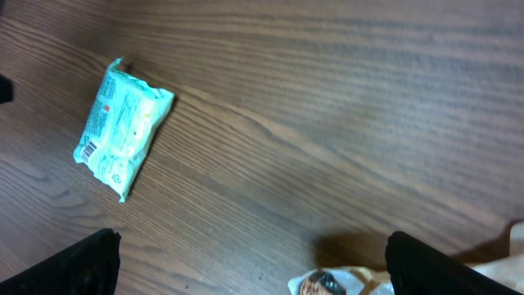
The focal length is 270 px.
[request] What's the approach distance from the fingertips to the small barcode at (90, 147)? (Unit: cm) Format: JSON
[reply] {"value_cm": 17.7}
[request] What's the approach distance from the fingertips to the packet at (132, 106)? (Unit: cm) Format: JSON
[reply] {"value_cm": 16.7}
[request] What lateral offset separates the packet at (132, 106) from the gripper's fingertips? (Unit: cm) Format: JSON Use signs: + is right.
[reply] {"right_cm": -12.0}
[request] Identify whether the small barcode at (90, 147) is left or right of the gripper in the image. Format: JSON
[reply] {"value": "left"}
